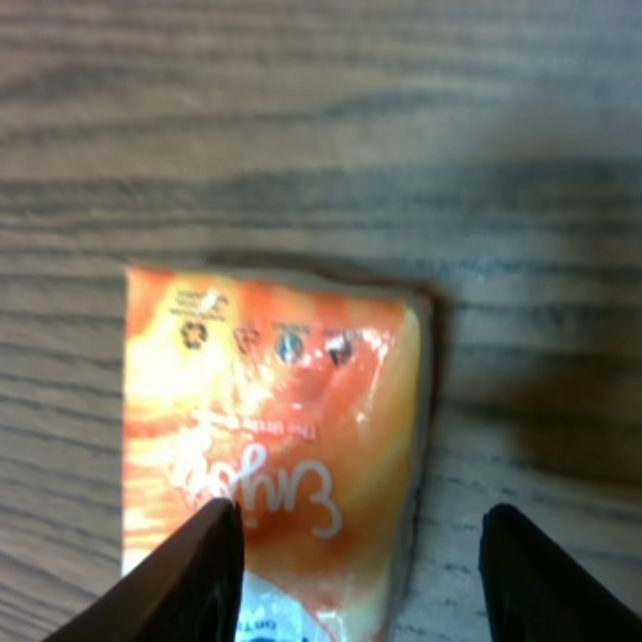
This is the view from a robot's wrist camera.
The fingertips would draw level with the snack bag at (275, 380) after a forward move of 0.3 in.
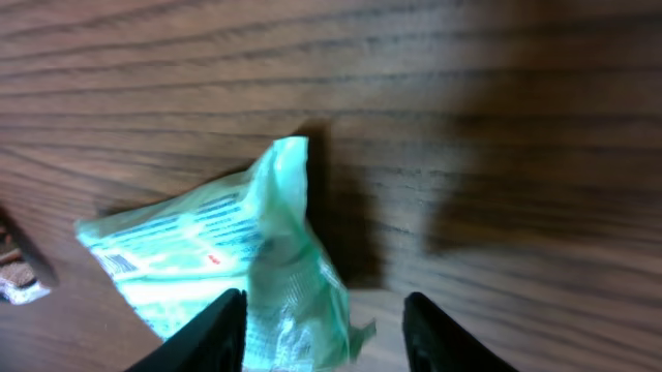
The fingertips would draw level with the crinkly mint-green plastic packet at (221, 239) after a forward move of 0.7 in.
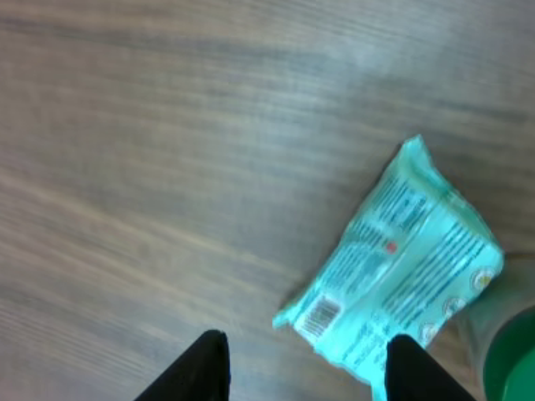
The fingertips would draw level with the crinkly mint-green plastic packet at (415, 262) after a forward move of 4.4 in.
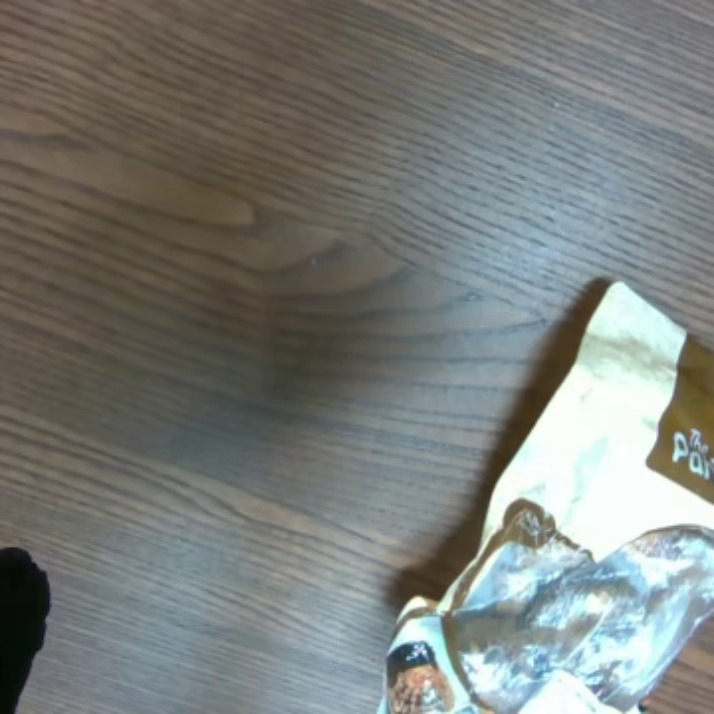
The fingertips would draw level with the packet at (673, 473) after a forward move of 5.8 in.
